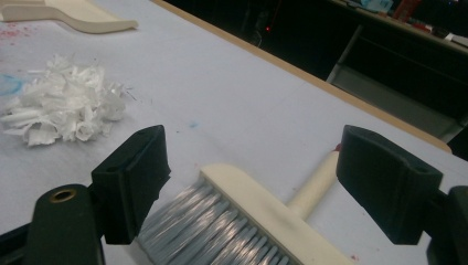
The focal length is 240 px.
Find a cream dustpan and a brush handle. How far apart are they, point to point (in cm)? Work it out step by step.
Cream dustpan: at (93, 24), depth ≈ 37.1 cm
Brush handle: at (307, 197), depth ≈ 23.6 cm
Offset in the image plane ≈ 37.3 cm
Depth offset = 37.1 − 23.6 = 13.5 cm
Total distance = √(offset in the image plane² + depth offset²) = √(37.3² + 13.5²) = 39.7 cm
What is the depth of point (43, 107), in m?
0.23
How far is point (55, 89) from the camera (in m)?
0.24
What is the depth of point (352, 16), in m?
1.02
